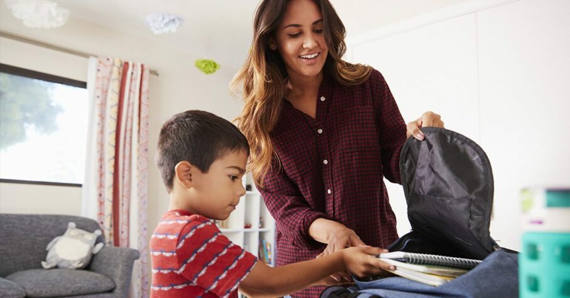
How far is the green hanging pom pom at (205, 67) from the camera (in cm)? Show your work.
Opposite edges: (194, 65), (220, 67)
True size ≈ 24.7 cm
Size in pixels = √((220 − 194)² + (67 − 65)²) = 26 px
Focal length ≈ 440 px
Depth = focal length × true size ÷ size in pixels = 440 × 24.7 ÷ 26 = 418.0 cm
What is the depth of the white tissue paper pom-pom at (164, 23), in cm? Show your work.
Opposite edges: (145, 21), (183, 21)
True size ≈ 30.0 cm
Size in pixels = 183 − 145 = 38 px
Depth = focal length × true size ÷ size in pixels = 440 × 30.0 ÷ 38 = 347.4 cm
